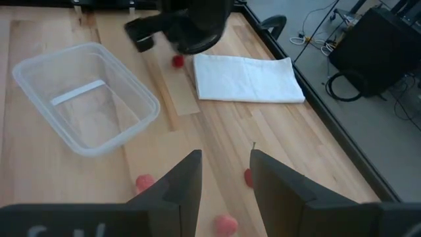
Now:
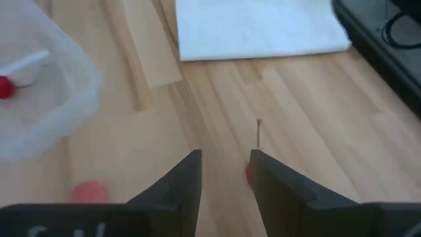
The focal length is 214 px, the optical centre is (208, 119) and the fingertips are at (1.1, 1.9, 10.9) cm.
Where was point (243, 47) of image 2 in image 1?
[239, 93]
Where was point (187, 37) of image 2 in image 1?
[203, 83]
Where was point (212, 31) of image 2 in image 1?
[219, 80]
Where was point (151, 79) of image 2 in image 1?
[179, 109]
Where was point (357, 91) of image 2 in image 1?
[309, 130]
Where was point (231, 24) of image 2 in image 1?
[230, 76]
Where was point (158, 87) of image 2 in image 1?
[184, 115]
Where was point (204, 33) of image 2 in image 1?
[213, 81]
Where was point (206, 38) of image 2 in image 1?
[215, 85]
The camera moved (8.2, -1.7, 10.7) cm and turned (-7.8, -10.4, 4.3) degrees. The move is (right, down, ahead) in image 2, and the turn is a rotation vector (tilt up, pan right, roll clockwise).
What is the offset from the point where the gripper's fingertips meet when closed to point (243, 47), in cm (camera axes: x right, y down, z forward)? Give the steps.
Same point in image 1: (239, 93)
Lens distortion: small
Without the rotation = (239, 93) rotated by (7.8, 10.4, -4.3) degrees = (278, 57)
Parallax in x = 278 - 243 = 35 px
Pixels from centre = 278 - 208 = 70 px
Depth = (focal length · move right - pixels from centre · move ahead) / parallax = (214 · 8.2 - 70 · 10.7) / 35 = (1754.8 - 749) / 35 = 1005.8 / 35 = 28.7 cm
Right of the camera ≈ 4.6 cm
Down from the camera ≈ -9.8 cm
From the fingertips = (right, down, depth) - fingertips = (4.6, -9.8, 28.7) - (1.1, 1.9, 10.9) = (3.5, -11.7, 17.8) cm
If I closed now, would that point be between the fingertips? no
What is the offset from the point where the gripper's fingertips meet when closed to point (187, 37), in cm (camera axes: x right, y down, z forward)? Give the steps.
Same point in image 1: (203, 83)
Lens distortion: small
Without the rotation = (203, 83) rotated by (7.8, 10.4, -4.3) degrees = (239, 51)
Parallax in x = 239 - 187 = 52 px
Pixels from centre = 239 - 208 = 31 px
Depth = (focal length · move right - pixels from centre · move ahead) / parallax = (214 · 8.2 - 31 · 10.7) / 52 = (1754.8 - 331.7) / 52 = 1423.1 / 52 = 27.4 cm
Right of the camera = (x - centre x) · depth / focal length = (187 - 208) · 27.4 / 214 = -2.7 cm
Down from the camera = (y - centre y) · depth / focal length = (37 - 119) · 27.4 / 214 = -10.5 cm
From the fingertips = (right, down, depth) - fingertips = (-2.7, -10.5, 27.4) - (1.1, 1.9, 10.9) = (-3.8, -12.4, 16.5) cm
If I closed now, would that point be between the fingertips? no
